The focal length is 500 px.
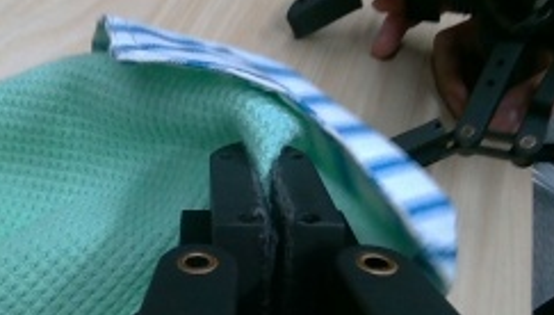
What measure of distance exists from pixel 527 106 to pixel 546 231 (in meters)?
1.293

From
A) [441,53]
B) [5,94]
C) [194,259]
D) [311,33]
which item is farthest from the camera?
[441,53]

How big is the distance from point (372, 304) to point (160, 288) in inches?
1.08

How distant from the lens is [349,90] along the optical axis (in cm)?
27.7

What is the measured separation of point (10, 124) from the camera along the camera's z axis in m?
0.137

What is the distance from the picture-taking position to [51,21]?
0.218m

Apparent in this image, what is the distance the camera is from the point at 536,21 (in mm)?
220

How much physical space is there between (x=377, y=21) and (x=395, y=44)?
0.030m

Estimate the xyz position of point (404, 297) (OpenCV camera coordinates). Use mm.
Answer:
(16, 18, 67)

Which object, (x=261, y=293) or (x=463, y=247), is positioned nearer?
(x=261, y=293)

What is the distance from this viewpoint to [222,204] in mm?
84

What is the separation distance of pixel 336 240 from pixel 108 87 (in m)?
0.082

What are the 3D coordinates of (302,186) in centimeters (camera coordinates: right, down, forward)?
(0.4, 0.5, 9.2)

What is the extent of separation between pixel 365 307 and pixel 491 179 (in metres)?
0.242

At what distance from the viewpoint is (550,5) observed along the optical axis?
0.217 m

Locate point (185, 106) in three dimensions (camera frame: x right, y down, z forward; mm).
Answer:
(-24, -13, 128)

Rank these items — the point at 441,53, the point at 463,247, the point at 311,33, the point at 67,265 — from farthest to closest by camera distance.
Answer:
1. the point at 441,53
2. the point at 311,33
3. the point at 463,247
4. the point at 67,265

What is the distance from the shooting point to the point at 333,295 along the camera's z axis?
75 mm

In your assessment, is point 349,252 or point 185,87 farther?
point 185,87

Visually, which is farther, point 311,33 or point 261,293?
point 311,33

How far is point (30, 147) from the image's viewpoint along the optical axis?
14.0 centimetres

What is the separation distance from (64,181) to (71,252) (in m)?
0.032

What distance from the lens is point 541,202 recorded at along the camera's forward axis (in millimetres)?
1414
